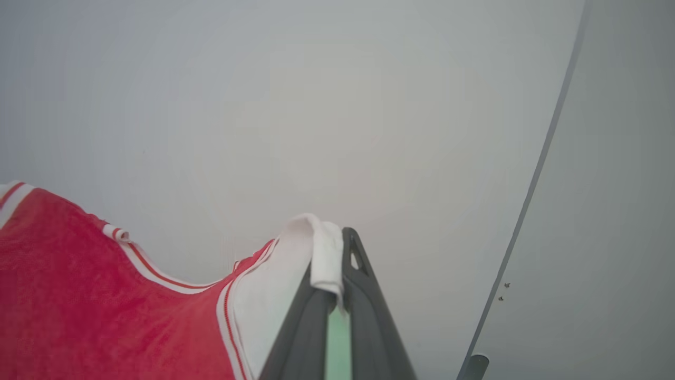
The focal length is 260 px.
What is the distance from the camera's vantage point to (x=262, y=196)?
1.622 feet

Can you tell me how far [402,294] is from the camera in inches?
20.18

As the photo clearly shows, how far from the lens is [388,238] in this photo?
1.544 ft

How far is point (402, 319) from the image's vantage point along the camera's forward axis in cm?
53.8

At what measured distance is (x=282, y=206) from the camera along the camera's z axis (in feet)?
1.616
